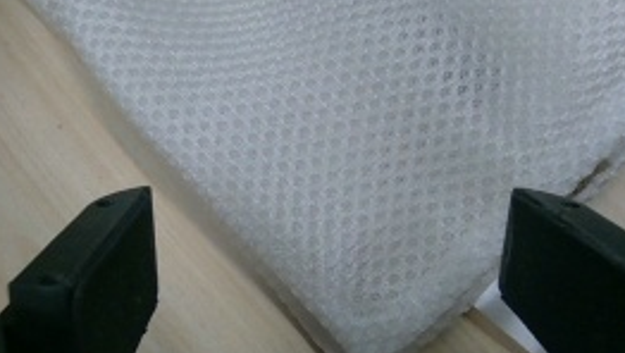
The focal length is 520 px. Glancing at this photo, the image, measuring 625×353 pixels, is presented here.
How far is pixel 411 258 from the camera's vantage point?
0.444 ft

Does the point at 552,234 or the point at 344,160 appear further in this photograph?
the point at 344,160

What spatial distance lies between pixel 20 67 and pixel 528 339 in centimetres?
16.8

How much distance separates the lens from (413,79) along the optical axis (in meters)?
0.143

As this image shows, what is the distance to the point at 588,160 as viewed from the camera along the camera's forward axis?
135 millimetres

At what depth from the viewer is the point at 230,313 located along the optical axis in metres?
0.141

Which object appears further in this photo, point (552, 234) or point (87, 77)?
point (87, 77)

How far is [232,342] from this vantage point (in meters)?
0.139

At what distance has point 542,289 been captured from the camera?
8.7 centimetres

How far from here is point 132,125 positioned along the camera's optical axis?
152 mm

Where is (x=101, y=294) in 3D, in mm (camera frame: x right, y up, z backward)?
(-30, -17, -72)

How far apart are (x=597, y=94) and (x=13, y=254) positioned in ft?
0.558

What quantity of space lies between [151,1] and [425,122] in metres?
0.090

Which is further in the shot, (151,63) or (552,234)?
(151,63)

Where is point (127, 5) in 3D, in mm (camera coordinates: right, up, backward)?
(-57, 52, -157)

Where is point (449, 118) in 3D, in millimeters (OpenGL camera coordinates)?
(36, 15, -139)

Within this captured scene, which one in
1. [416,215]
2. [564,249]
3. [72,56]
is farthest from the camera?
[72,56]

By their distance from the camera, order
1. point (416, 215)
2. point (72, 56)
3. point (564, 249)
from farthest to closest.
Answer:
point (72, 56)
point (416, 215)
point (564, 249)

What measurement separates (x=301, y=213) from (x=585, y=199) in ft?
0.239

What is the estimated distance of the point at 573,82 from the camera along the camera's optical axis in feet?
0.459

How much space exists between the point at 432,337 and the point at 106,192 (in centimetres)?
10.0

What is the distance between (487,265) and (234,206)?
0.067m

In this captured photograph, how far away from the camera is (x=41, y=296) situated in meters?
0.063
